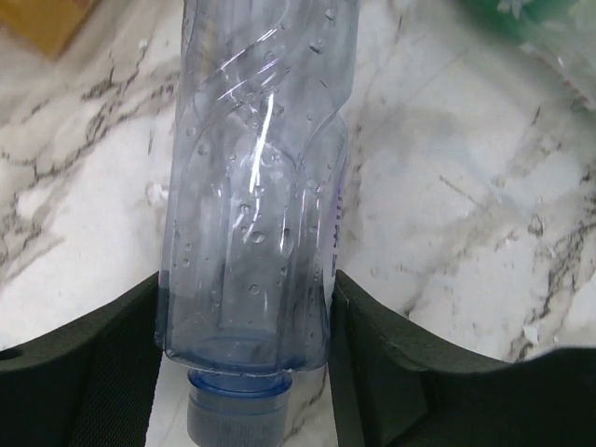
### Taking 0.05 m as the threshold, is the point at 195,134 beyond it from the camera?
yes

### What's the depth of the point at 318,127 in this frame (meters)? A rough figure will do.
0.11

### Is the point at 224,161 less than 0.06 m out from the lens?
no

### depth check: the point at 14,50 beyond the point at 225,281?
yes

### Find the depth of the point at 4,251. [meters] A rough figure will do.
0.15

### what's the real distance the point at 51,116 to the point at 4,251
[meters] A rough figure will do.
0.06

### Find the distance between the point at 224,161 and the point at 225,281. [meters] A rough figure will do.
0.03

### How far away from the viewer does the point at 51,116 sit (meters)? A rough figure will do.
0.15

